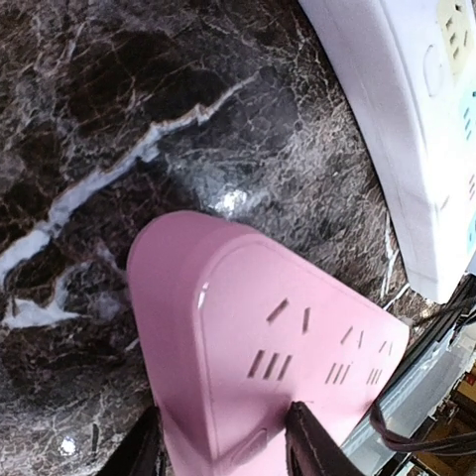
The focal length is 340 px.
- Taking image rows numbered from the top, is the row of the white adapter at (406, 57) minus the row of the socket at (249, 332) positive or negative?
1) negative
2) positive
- 1
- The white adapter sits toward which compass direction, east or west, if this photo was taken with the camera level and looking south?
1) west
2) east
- 1
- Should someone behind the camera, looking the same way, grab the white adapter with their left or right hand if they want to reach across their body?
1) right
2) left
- 2
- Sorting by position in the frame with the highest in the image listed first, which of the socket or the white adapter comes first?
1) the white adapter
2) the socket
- 1
